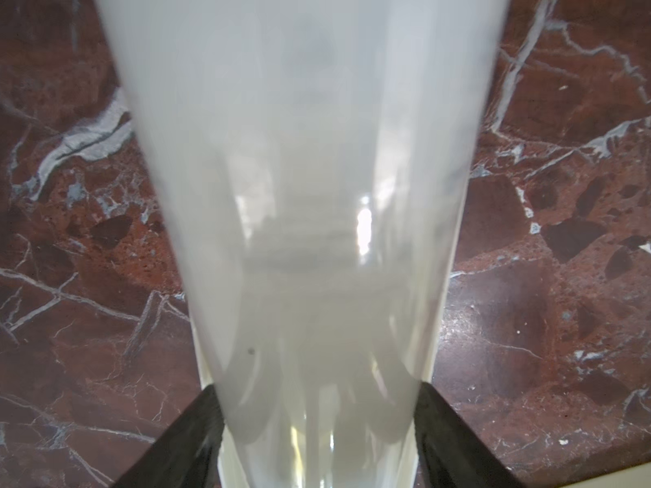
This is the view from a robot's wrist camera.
<question>Compared with the spot at (x=498, y=36), is the spot at (x=447, y=449) closer to the camera? Yes or no?</question>
<answer>yes</answer>
<question>closer one? the spot at (x=570, y=263) / the spot at (x=158, y=411)</question>
<answer>the spot at (x=570, y=263)</answer>
<question>The spot at (x=619, y=260) is how far from the camera? No need to be exact.</question>
<answer>roughly 154 mm</answer>
<question>Please verify whether the lens is less than 300 mm from the spot at (x=519, y=189). Yes or no?</question>
<answer>yes</answer>
